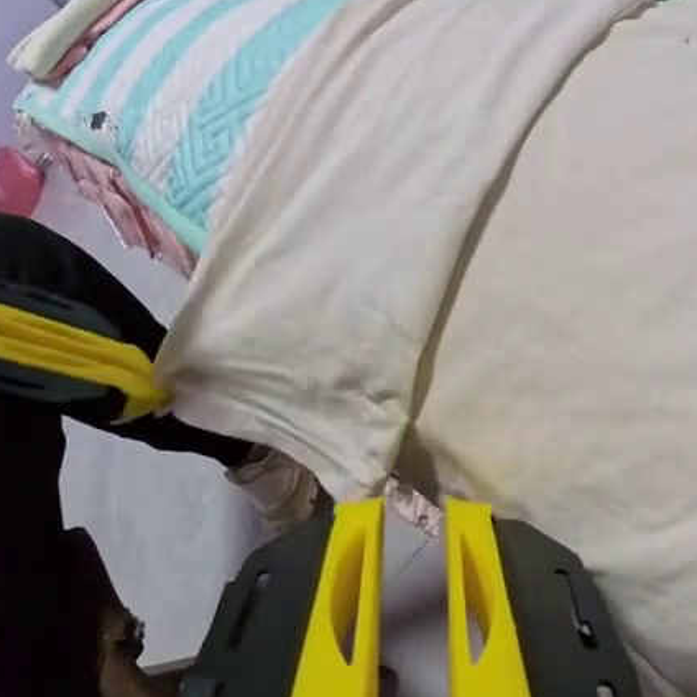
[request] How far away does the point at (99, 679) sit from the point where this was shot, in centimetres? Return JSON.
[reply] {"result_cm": 23.6}
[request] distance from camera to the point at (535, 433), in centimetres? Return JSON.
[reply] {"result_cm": 13.9}
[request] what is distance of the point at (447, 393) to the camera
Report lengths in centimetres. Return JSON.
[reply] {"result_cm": 16.1}
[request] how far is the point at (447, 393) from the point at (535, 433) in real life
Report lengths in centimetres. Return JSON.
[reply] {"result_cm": 3.5}
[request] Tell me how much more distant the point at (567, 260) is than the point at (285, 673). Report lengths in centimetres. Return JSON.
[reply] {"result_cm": 7.4}
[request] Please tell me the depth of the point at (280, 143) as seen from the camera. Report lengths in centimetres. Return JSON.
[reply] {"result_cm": 21.3}
